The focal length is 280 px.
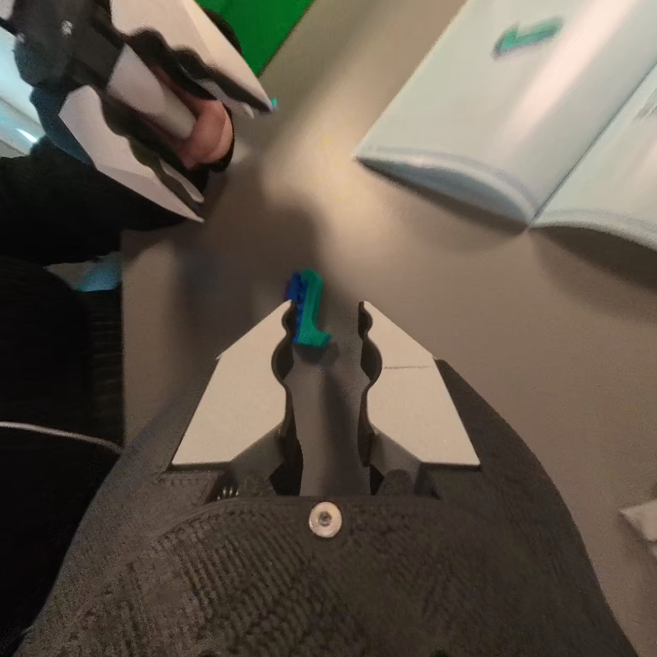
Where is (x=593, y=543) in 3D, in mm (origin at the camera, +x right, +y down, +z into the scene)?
(104, 84, 108)

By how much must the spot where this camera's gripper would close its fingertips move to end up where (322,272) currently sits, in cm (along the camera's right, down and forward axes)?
(-0.4, -2.4, 3.4)

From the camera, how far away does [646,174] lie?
118mm

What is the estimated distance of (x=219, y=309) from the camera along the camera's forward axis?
0.21 meters

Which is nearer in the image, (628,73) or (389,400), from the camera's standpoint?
(389,400)

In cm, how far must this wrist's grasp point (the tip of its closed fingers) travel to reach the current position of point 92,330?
23.4

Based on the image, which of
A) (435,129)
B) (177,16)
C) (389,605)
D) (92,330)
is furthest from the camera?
(92,330)

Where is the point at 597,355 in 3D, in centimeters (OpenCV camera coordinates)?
(11.9, 1.2, 12.2)

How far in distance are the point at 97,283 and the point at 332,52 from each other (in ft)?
1.54

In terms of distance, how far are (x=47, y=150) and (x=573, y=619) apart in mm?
408

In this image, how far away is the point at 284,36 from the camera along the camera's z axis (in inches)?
10.25

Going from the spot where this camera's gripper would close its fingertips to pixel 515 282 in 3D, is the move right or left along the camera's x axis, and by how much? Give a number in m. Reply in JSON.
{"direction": "right", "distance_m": 0.096}

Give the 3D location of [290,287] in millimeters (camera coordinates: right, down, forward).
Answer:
(-25, -27, 179)

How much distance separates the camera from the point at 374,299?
0.17 metres

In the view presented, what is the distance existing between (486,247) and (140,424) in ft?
0.88

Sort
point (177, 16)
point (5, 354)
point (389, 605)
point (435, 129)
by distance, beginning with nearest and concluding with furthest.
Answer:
point (389, 605)
point (177, 16)
point (435, 129)
point (5, 354)

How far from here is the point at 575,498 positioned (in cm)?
11.3

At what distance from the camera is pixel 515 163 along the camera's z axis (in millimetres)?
139

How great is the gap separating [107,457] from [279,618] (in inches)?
9.49

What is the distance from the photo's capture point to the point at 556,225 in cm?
14.0

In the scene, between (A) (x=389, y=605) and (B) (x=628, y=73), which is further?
(B) (x=628, y=73)

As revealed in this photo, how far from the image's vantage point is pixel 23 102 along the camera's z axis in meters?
2.06

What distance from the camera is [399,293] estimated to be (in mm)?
163

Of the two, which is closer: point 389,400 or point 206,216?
point 389,400

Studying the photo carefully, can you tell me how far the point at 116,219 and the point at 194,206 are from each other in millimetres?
201

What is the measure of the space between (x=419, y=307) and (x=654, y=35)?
17.2 centimetres

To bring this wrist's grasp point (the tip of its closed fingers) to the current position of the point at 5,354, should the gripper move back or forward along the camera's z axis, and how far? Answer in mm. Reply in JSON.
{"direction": "forward", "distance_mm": 35}
